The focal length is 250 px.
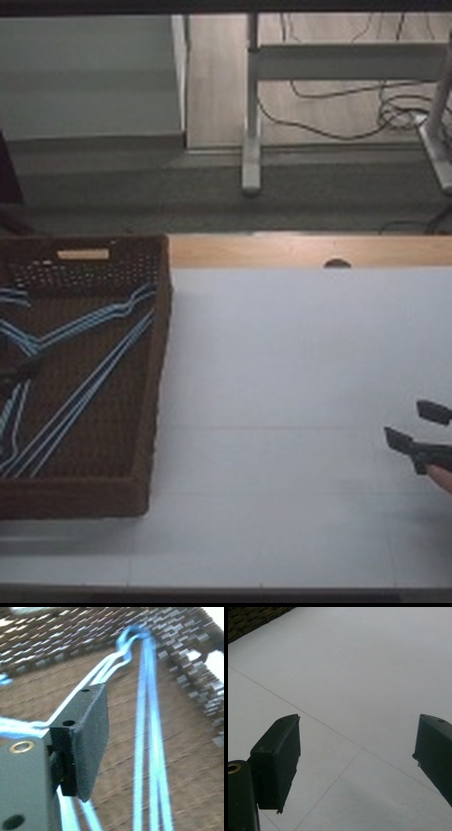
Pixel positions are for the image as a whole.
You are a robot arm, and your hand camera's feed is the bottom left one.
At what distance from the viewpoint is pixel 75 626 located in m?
0.337

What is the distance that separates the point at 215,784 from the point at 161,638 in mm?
206

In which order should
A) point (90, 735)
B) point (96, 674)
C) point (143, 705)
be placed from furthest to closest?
point (96, 674), point (143, 705), point (90, 735)

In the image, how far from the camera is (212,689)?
0.867ft

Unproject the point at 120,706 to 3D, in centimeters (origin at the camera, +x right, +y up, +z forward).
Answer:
(1.1, 1.5, 30.6)

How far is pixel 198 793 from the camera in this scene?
0.240 meters

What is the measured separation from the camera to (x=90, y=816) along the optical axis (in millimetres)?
234

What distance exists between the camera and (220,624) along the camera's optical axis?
0.751ft

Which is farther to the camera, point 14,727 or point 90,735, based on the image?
point 14,727

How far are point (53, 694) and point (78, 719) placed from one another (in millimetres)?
242

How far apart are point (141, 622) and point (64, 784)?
1.075ft

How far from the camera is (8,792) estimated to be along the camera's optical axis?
63mm

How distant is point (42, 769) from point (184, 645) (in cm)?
26.6

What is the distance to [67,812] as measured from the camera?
0.238m

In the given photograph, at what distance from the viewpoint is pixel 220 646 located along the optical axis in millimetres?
235

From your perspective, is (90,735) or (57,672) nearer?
(90,735)

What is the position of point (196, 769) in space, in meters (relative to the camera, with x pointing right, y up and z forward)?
(0.092, -0.056, 0.255)
